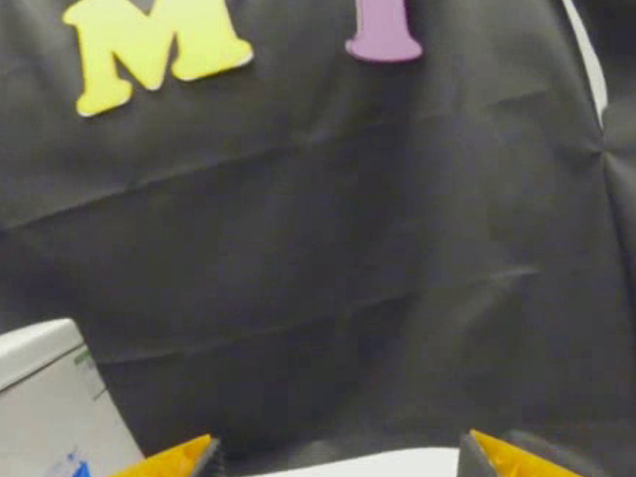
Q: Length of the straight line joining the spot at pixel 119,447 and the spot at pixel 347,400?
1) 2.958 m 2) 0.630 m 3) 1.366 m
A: 2)
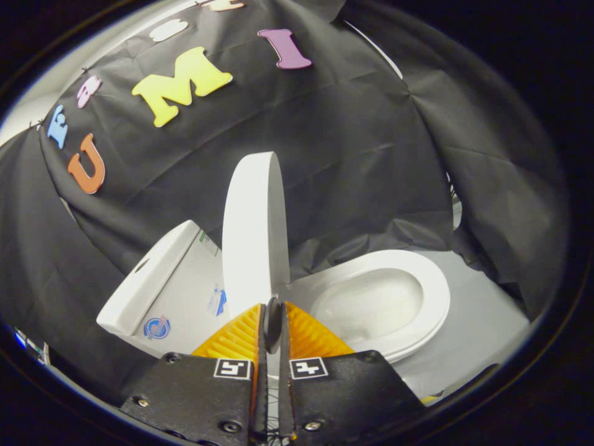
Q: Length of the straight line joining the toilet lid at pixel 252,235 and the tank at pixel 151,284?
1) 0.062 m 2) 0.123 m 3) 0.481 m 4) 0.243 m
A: 4)
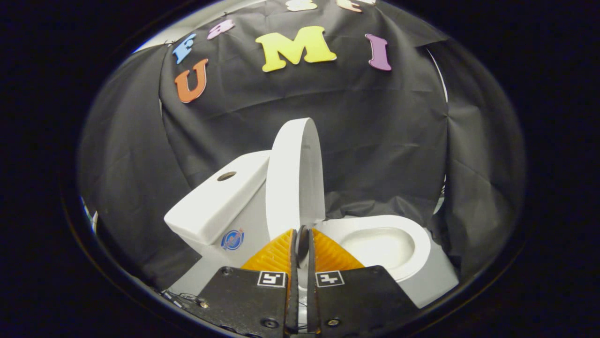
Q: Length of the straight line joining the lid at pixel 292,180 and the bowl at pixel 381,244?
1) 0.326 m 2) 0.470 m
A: 2)
